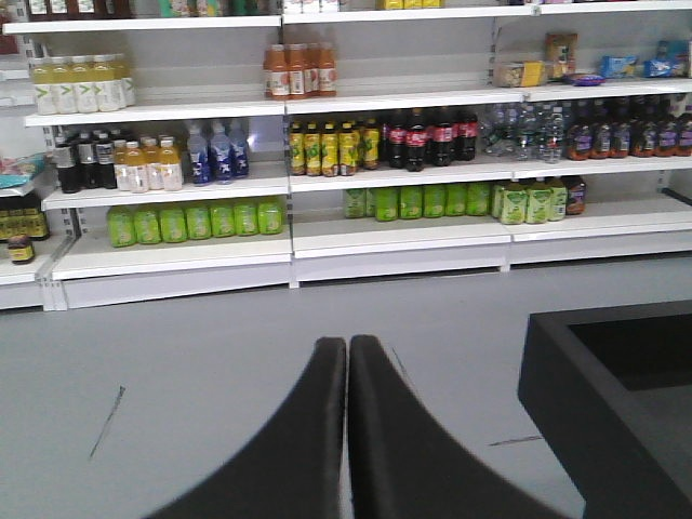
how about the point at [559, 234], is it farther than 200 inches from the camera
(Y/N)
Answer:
N.
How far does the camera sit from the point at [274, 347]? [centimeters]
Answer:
178.5 centimeters.
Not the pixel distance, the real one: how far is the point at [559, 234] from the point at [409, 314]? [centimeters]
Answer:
74.6 centimeters.
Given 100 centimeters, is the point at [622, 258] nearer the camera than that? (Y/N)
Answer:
N.
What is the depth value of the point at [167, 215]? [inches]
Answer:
84.2 inches.
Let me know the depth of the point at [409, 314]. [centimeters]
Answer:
196.2 centimeters.
